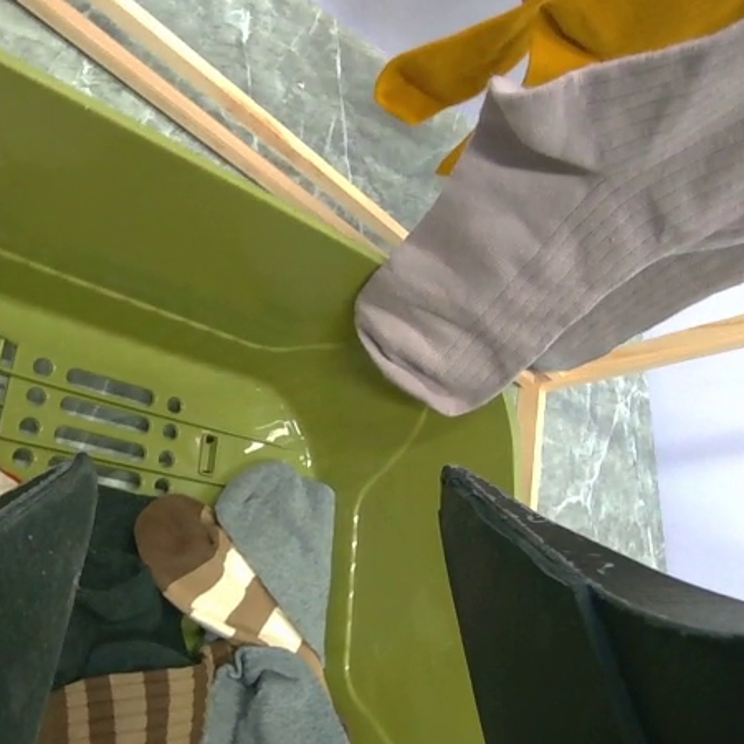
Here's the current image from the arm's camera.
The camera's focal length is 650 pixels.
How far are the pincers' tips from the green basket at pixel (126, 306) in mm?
202mm.

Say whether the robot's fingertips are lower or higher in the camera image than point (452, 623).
Higher.

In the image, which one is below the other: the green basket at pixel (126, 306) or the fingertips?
The fingertips.

